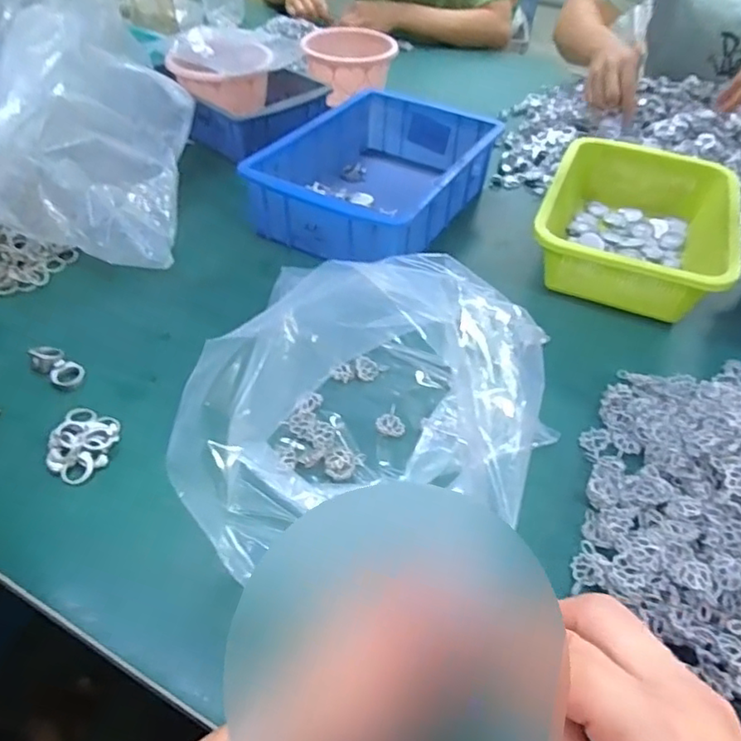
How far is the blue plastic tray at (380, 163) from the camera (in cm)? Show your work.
Endpoints: (238, 170), (487, 170)
Physical span ≈ 30.8 cm
Span in the image = 487 - 238 = 249 px
Focal length ≈ 590 px
Distance from the camera = focal length · physical span / span in the image = 590 · 30.8 / 249 = 73.0 cm
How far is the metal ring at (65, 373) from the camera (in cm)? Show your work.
Endpoints: (49, 374), (85, 374)
Physical span ≈ 3.2 cm
Span in the image = 85 - 49 = 36 px
Distance from the camera = focal length · physical span / span in the image = 590 · 3.2 / 36 = 52.4 cm
